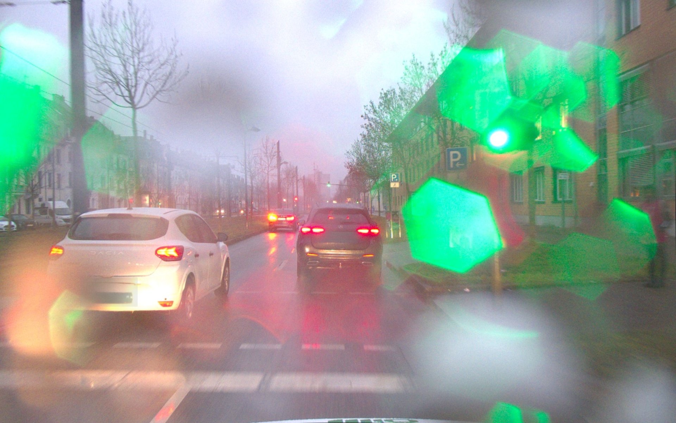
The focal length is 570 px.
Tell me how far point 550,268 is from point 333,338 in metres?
5.05

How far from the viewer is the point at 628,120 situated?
24127mm

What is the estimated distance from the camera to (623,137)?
24778 millimetres

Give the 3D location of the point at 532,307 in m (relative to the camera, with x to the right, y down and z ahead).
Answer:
(2.88, 1.44, 8.67)

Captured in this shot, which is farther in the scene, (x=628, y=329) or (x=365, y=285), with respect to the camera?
(x=365, y=285)

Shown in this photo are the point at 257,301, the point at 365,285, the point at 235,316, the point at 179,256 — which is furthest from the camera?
the point at 365,285

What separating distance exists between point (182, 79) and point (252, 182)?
25.1 metres

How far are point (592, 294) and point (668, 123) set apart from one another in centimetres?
1522

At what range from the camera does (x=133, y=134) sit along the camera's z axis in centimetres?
1693

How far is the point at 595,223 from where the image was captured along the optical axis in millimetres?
25564

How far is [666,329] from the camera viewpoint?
6393 mm

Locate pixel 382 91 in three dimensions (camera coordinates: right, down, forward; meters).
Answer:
(2.13, -5.99, 30.73)

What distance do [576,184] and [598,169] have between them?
2016 millimetres

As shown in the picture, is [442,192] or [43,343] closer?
[43,343]

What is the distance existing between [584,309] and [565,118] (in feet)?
82.7

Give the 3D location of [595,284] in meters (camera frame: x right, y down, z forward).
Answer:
(4.57, 1.31, 10.31)

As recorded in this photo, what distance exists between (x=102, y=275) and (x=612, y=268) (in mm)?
10222

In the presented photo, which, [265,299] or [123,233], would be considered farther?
[265,299]

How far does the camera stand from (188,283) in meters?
6.77

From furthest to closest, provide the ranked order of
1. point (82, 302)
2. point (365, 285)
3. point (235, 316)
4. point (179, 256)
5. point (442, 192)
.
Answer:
point (442, 192), point (365, 285), point (235, 316), point (179, 256), point (82, 302)

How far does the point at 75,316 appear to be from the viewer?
6.18m

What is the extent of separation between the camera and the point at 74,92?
11.8m

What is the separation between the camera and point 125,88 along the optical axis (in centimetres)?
1712
